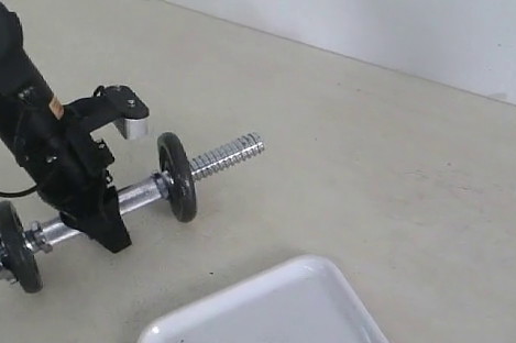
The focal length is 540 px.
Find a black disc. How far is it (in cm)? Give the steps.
Location: (171, 151)
Edge pixels: (167, 133), (189, 221)
Span in the image = √((189 − 167)² + (221 − 133)²) = 91 px
True span ≈ 8.3 cm
Depth = focal length × true span / span in the image = 540 × 8.3 / 91 = 49.3 cm
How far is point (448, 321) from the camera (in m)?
0.46
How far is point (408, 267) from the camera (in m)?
0.50
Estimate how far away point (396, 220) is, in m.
0.54
